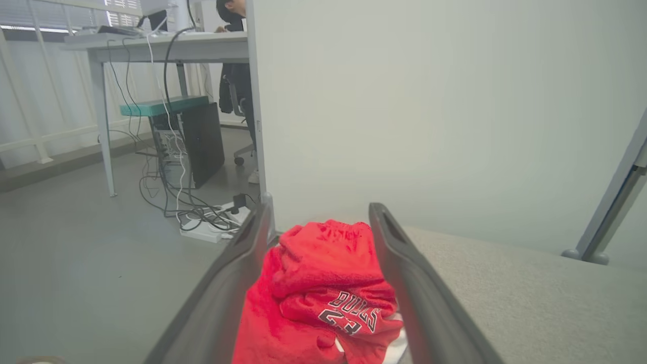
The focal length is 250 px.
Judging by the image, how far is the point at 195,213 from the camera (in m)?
1.148

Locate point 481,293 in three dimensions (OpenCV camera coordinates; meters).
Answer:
(0.215, 0.158, 0.329)

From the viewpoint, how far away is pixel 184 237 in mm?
1007

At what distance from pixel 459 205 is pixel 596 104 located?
0.368m

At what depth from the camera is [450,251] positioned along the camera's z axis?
0.424m

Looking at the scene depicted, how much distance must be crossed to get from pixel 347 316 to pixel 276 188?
25.82 inches

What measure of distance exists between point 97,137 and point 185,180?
0.935 metres

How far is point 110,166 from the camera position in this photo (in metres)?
1.163

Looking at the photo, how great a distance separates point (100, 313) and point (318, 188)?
0.733 m

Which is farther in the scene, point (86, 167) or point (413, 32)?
point (86, 167)

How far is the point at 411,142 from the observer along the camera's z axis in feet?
2.187

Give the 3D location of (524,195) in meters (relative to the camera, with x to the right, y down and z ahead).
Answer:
(0.518, 0.048, 0.623)

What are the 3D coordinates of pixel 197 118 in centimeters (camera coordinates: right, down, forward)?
(-66.1, -30.8, 130.9)

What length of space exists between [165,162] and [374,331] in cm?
137.0

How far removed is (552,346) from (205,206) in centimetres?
126.5

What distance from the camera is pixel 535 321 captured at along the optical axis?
287mm

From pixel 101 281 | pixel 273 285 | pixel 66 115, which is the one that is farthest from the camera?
pixel 66 115

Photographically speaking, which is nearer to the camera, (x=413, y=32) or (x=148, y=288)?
(x=413, y=32)

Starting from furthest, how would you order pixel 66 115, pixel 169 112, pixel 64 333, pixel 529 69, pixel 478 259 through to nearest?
pixel 66 115, pixel 169 112, pixel 64 333, pixel 529 69, pixel 478 259

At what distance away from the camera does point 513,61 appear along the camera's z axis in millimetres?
536

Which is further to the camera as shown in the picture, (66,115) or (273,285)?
(66,115)

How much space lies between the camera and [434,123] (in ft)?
2.073

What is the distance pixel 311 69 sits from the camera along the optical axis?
0.673 metres
